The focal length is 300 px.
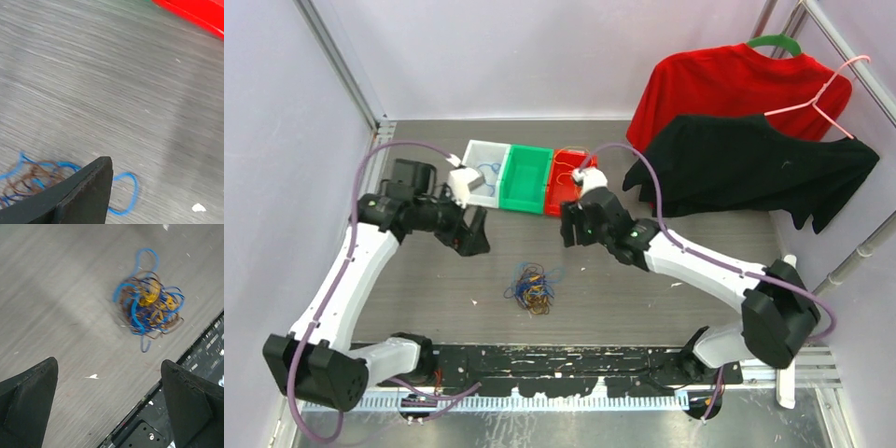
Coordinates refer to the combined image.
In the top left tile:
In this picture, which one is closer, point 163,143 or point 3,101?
point 163,143

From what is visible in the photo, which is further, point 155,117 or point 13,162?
point 13,162

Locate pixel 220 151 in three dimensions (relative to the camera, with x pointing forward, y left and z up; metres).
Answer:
(0.248, -0.093, -0.034)

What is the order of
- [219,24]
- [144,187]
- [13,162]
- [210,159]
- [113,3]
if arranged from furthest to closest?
[13,162] → [113,3] → [144,187] → [210,159] → [219,24]

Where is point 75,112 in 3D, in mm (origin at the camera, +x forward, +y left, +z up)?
(303, 33, -1)

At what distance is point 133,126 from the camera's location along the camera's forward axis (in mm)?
280

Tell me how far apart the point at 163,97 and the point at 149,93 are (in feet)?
0.044

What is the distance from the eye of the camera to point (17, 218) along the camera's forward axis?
0.078 m

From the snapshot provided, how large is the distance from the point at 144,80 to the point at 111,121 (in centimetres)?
4.9

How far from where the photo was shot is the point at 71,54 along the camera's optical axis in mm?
309

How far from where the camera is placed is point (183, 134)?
0.262 metres

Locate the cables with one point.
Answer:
(21, 187)

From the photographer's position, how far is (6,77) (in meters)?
0.335

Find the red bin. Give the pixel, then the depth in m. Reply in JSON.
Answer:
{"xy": [217, 19], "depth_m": 0.220}

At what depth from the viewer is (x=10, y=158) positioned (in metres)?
0.326

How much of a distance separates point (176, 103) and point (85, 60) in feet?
0.322

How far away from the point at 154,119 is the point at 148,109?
0.011 m

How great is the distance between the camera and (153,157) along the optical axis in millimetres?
270

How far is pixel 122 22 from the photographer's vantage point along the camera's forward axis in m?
0.291
